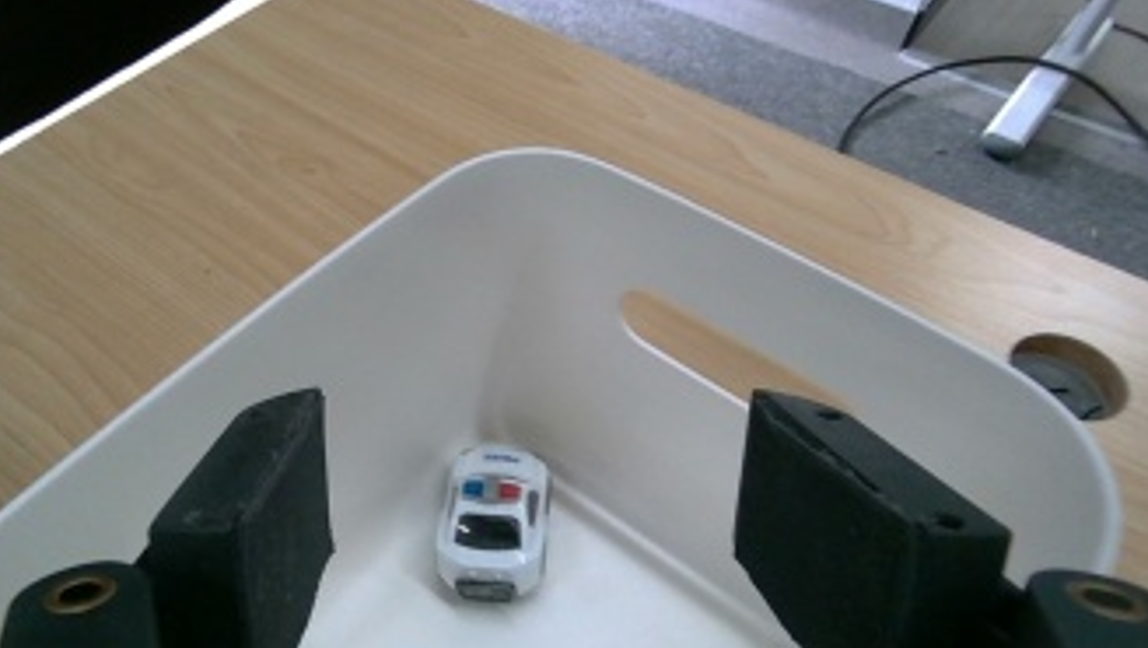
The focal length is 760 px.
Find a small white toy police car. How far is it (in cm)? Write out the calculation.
Location: (491, 534)
Opposite edges: (493, 446), (493, 600)
Span in the image = 600 - 446 = 154 px
Physical span ~ 5.9 cm
Depth = focal length * physical span / span in the image = 760 * 5.9 / 154 = 29.1 cm
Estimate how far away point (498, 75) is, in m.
0.485
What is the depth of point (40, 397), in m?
0.356
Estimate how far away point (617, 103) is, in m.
0.466
